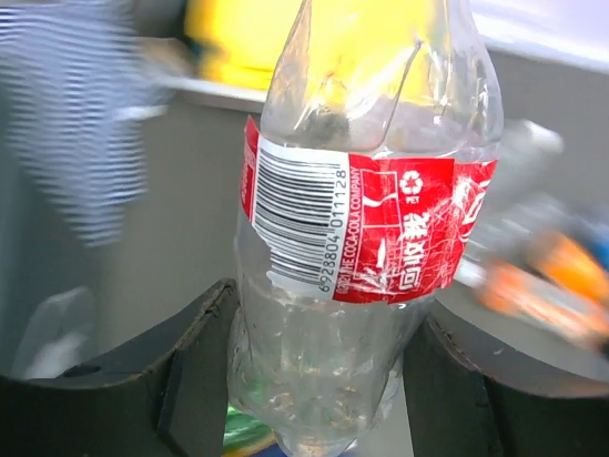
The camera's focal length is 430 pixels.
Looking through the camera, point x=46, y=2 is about 580 mm away.
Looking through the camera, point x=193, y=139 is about 571 mm away.
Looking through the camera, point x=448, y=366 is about 83 mm away.
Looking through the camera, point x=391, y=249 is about 88 mm away.
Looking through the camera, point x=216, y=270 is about 535 mm away.
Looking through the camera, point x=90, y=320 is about 491 mm away.
